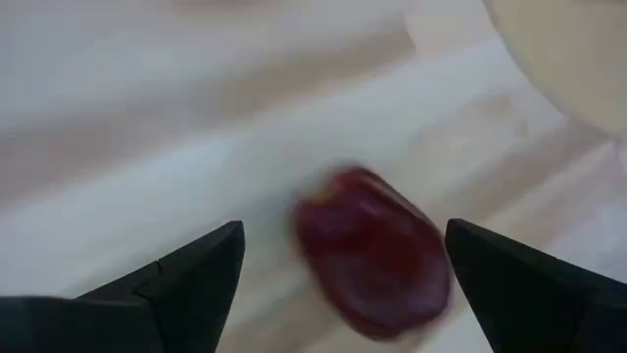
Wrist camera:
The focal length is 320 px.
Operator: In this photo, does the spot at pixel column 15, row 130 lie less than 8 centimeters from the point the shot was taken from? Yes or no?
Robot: No
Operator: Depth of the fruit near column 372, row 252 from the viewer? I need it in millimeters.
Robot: 144
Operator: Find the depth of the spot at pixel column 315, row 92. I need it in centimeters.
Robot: 19.4
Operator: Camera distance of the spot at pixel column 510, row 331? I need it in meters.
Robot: 0.076
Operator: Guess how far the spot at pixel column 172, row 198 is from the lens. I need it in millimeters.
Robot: 162
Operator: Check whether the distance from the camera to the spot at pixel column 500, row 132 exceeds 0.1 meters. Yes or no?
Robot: Yes
